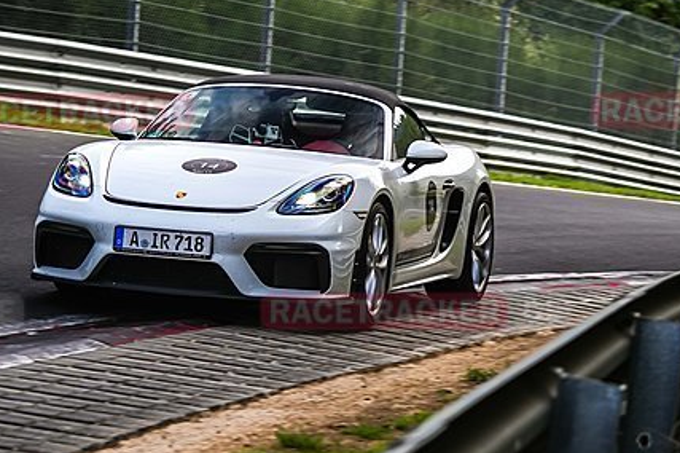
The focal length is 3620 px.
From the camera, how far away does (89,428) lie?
13.5 m

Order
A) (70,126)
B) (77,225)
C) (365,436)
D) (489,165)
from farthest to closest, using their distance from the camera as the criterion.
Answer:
(489,165)
(70,126)
(77,225)
(365,436)

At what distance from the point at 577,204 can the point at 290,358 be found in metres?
24.4

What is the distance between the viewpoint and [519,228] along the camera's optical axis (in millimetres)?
33292

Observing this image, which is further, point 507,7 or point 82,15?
point 507,7

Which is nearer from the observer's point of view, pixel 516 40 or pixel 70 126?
pixel 70 126

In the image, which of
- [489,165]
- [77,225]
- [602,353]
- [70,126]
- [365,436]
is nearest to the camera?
[602,353]

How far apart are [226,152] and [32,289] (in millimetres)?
1303

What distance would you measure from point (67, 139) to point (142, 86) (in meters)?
4.05

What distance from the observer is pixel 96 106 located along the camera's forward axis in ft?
137

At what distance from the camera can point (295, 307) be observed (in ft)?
63.5

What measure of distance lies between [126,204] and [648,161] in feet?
128

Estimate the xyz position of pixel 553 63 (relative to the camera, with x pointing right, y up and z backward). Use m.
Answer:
(3.18, 2.44, -54.00)

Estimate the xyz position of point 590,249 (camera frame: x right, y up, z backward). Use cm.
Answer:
(214, -20, -3097)

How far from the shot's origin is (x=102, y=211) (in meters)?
18.5

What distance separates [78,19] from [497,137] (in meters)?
9.79

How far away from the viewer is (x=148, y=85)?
42815mm

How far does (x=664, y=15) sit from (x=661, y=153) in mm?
18994

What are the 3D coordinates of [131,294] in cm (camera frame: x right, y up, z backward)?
(-115, -37, -1998)

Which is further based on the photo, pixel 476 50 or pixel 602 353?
pixel 476 50

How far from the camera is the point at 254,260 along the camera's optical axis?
18.6 meters

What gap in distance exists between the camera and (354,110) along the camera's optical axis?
21.2 metres

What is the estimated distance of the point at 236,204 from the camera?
1867 cm
